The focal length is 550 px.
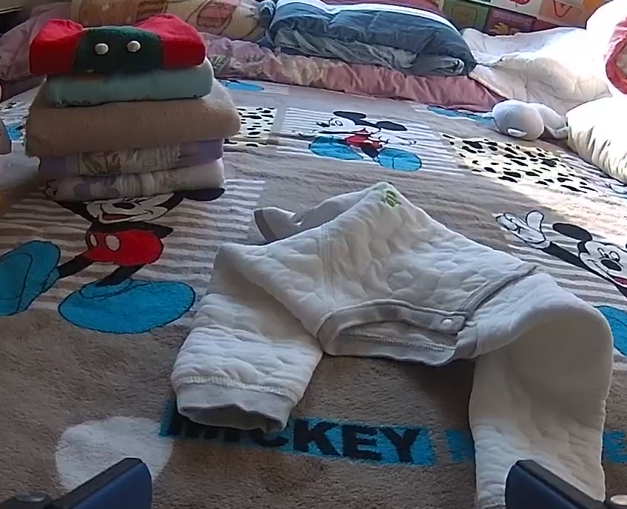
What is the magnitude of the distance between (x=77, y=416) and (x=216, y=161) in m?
0.41

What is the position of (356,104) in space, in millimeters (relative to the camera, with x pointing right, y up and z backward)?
(96, 348, -1240)

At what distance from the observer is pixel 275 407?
323 mm

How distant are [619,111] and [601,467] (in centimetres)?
97.6

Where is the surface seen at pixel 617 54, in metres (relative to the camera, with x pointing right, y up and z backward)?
(0.584, 0.415, -0.916)

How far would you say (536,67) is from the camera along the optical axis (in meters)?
1.35

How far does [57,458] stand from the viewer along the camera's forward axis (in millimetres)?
283

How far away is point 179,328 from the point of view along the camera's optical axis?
1.343 feet

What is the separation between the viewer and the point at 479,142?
3.449ft

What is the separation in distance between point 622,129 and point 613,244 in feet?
1.56

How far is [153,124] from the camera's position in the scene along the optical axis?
1.910 feet

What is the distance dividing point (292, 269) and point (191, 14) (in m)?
1.25

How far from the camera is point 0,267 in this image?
1.515 feet

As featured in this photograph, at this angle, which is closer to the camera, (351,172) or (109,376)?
(109,376)

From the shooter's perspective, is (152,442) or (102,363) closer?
(152,442)

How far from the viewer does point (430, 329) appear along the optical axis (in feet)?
1.35

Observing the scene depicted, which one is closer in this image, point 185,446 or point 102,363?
point 185,446

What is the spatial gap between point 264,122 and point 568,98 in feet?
2.68

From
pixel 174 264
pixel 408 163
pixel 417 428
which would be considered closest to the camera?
pixel 417 428

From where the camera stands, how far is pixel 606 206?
820 mm

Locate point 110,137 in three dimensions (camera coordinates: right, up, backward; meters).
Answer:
(-0.221, 0.133, -0.571)

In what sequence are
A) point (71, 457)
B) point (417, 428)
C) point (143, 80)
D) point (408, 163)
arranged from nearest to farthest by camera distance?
point (71, 457), point (417, 428), point (143, 80), point (408, 163)

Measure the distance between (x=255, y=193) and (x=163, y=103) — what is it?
15.8 centimetres
